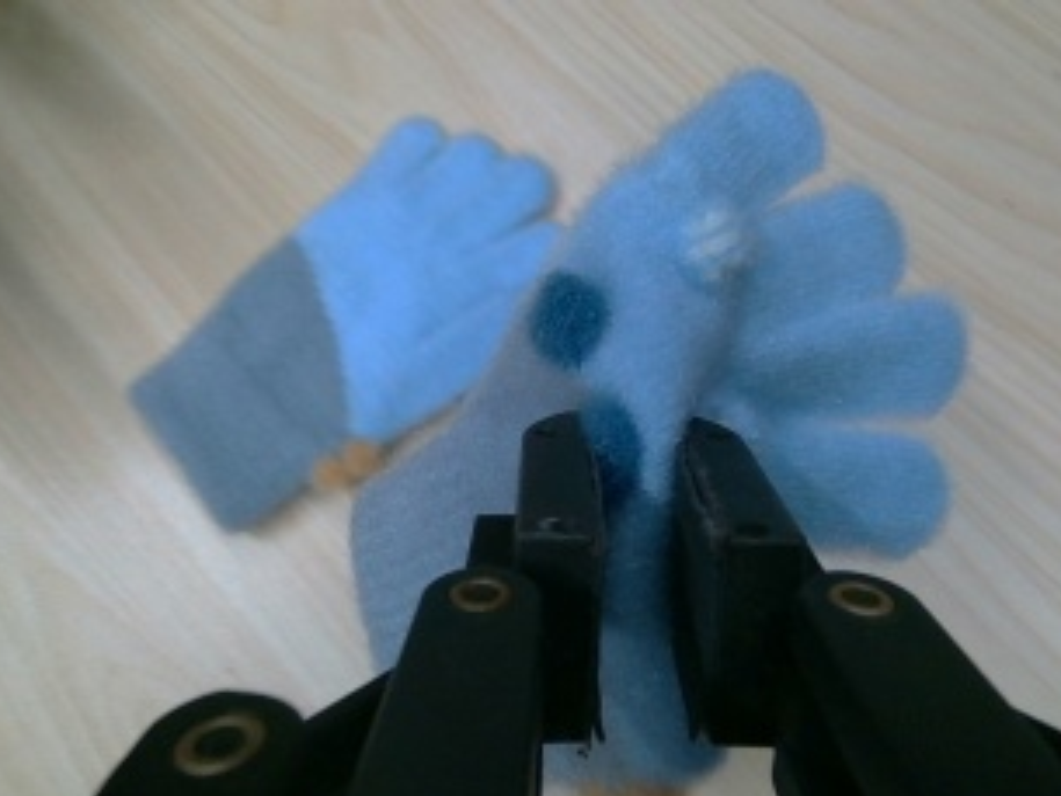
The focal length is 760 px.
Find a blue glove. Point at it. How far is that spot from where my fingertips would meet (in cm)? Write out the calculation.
Where the fingertips would meet: at (608, 461), depth: about 11.2 cm
Blue glove: at (346, 338), depth: about 21.5 cm
Ahead = object depth - fingertip depth = 21.5 - 11.2 = 10.3 cm
Right of the fingertips: about -6.6 cm
Down from the fingertips: about -2.9 cm
Distance = sqrt(ahead^2 + right^2 + down^2) = sqrt(10.3^2 + (-6.6)^2 + (-2.9)^2) = 12.6 cm
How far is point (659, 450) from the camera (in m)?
0.083
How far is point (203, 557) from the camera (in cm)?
21.3
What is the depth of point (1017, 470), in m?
0.204
